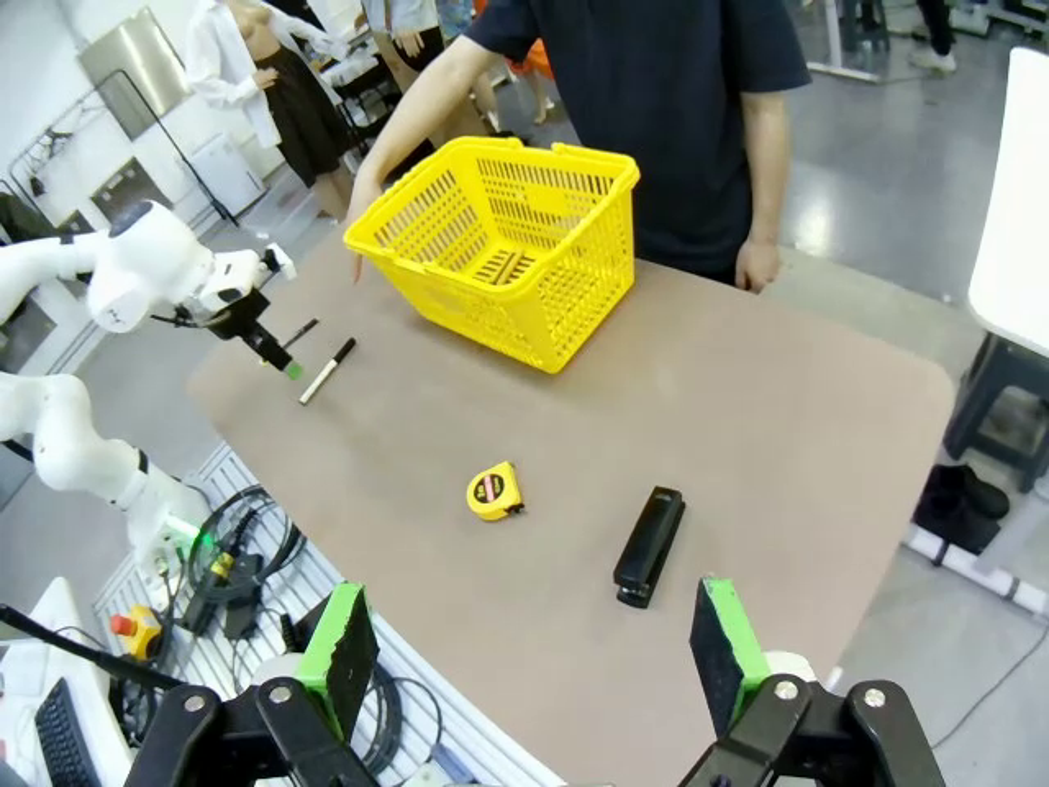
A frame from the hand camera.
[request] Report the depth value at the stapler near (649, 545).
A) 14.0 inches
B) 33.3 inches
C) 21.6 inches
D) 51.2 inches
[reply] C
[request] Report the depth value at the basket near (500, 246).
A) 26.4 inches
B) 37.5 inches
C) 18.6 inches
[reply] B
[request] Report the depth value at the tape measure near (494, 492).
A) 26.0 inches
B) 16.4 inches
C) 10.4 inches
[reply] A
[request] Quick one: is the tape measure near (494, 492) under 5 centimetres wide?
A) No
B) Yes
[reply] A
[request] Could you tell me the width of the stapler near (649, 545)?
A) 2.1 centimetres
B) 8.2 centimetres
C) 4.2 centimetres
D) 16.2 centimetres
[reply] C
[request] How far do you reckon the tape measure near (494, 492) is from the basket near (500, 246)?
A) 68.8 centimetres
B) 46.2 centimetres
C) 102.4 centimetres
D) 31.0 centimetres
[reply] B
